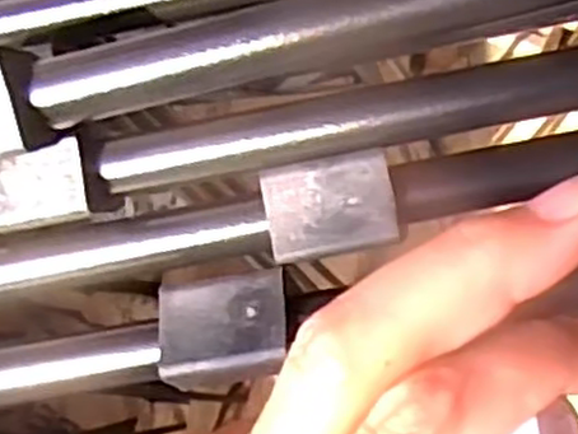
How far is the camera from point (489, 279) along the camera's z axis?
12.5cm

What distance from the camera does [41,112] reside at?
0.141m

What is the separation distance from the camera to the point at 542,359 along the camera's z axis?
12.7 centimetres

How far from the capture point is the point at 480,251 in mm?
125

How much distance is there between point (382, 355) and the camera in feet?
0.408

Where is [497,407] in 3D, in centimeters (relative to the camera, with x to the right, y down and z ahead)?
(2.9, 2.7, 12.3)

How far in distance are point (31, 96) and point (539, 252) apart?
7.8 cm

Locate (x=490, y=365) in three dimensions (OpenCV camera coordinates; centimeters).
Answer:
(2.9, 2.2, 12.7)

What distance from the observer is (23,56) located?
0.139 metres

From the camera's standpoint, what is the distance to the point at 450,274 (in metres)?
0.126

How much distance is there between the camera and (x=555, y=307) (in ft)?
0.445

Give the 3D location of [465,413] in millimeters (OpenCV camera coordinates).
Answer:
(25, 28, 122)

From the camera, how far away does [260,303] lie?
14.2cm

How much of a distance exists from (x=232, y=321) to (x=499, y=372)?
0.043 meters

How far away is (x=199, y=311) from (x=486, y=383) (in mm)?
47
